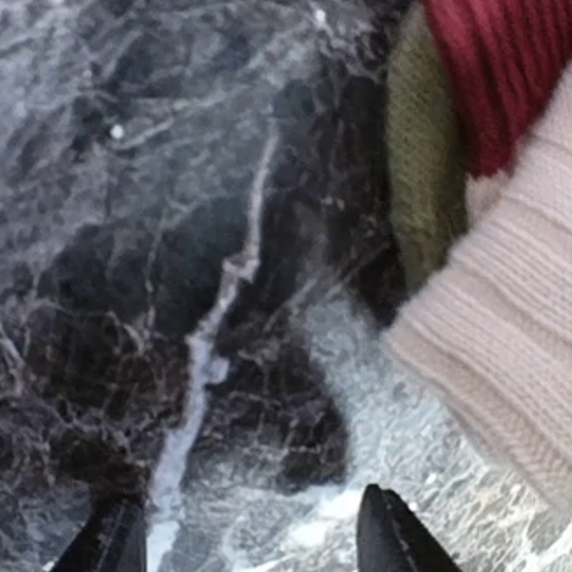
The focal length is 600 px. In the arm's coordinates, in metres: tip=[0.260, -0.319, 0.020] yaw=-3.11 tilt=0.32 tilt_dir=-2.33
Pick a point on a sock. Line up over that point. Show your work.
Sock: at (571, 318)
Spot straight below the gripper: (244, 500)
Error right in the image: about 0.034 m
Error up in the image: about 0.043 m
Image right, in the arm's axes = (cos(yaw), sin(yaw)) = (cos(-3.11), sin(-3.11)) = (-1.000, -0.032)
Image up, in the arm's axes = (-sin(yaw), cos(yaw)) = (0.032, -1.000)
Move = error right * image right + error up * image up = 0.034 * (-1.000, -0.032) + 0.043 * (0.032, -1.000) = (-0.033, -0.044) m
Target = tip + move = (0.260, -0.319) + (-0.033, -0.044) = (0.227, -0.363) m
Distance to move = sqrt((-0.033)^2 + (-0.044)^2) = 0.055 m
Lined up to begin with (within 0.02 m)? 0.055 >= 0.02, so no
